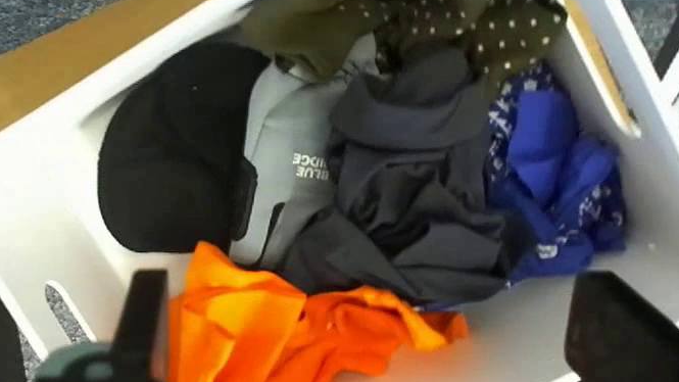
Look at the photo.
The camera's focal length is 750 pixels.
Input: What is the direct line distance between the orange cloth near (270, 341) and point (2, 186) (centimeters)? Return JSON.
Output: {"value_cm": 21.3}
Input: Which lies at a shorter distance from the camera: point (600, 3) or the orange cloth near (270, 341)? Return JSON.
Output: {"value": "point (600, 3)"}
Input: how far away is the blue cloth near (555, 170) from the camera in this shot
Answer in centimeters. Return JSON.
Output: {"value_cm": 53.1}
